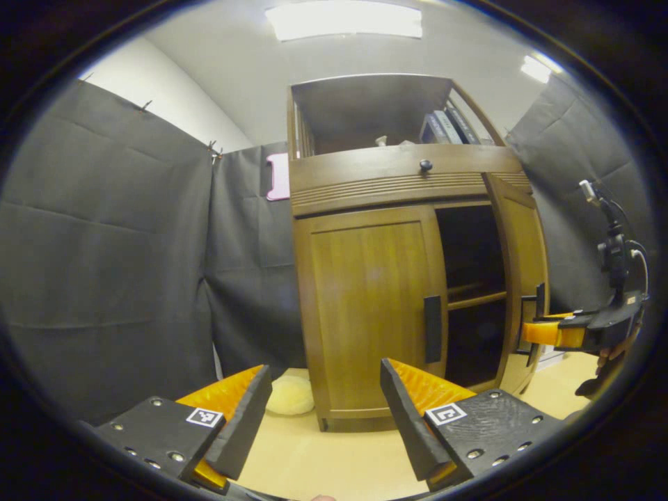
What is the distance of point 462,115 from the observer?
0.52 m

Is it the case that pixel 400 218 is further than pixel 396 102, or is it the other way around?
pixel 396 102

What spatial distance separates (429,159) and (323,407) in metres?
0.69

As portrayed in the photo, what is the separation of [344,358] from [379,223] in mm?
315

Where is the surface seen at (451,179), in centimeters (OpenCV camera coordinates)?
(25.8, -17.5, 41.4)

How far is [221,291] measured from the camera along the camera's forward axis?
95.4cm

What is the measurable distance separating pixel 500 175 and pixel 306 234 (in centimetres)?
46.9

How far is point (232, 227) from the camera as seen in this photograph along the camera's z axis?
988mm

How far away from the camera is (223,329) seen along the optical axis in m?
0.94

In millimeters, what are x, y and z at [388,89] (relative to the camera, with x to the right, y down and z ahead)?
(202, -639, 568)

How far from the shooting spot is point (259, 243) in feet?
3.19

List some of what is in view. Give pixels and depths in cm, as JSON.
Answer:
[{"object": "brown wooden shoe cabinet", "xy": [392, 181], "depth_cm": 43.3}, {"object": "dark vertical handle", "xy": [432, 328], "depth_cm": 37.0}]

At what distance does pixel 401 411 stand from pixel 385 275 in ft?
1.09

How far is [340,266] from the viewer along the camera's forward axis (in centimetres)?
42.0

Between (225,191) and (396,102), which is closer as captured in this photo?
(396,102)

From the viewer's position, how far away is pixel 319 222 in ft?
1.43

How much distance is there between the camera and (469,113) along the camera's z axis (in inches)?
20.33

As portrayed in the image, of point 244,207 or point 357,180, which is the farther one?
point 244,207
